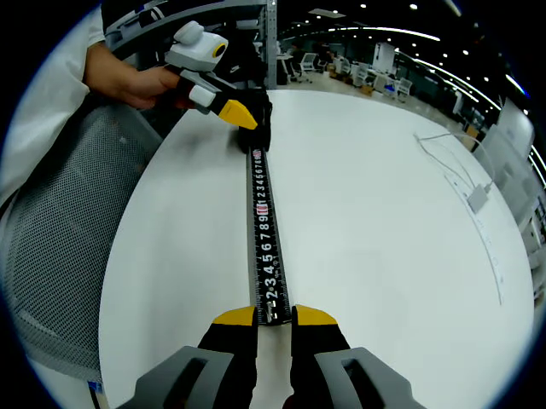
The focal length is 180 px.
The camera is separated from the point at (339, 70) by 279 cm.
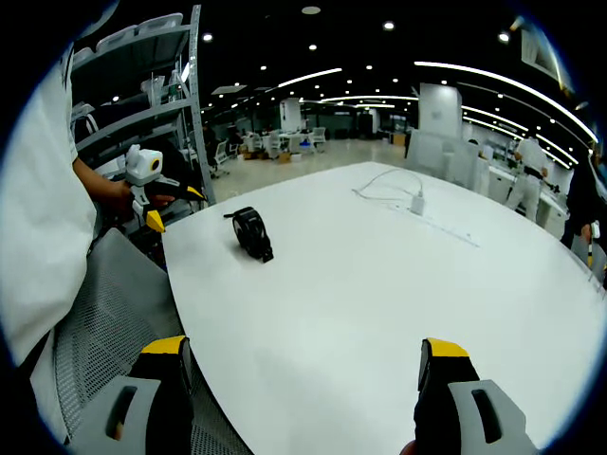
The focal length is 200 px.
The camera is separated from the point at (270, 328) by 24 cm.
